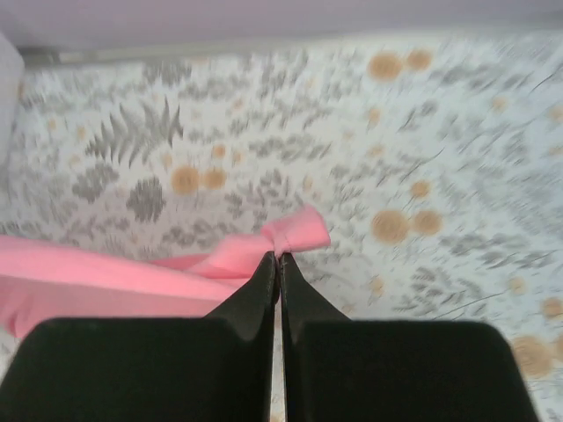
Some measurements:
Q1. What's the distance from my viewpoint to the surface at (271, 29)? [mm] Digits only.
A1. 463

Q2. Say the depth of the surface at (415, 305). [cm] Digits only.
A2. 36.5

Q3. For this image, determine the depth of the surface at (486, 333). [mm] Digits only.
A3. 33

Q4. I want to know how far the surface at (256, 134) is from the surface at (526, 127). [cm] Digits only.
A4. 31.1

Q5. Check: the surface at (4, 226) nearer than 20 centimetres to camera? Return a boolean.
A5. False

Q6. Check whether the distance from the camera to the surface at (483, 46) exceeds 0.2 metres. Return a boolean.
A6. True

